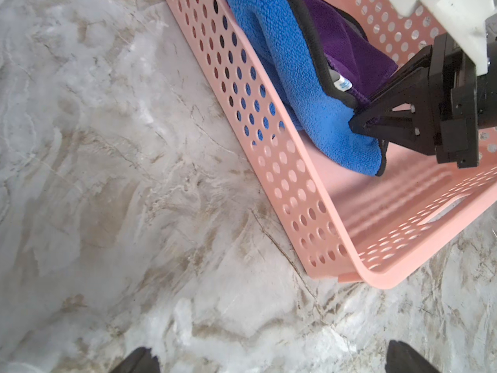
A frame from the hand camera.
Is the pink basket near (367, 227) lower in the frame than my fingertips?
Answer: No.
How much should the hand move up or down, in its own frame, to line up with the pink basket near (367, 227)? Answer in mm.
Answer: 47 mm down.
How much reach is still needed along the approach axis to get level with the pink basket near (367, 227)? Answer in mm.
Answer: 162 mm.
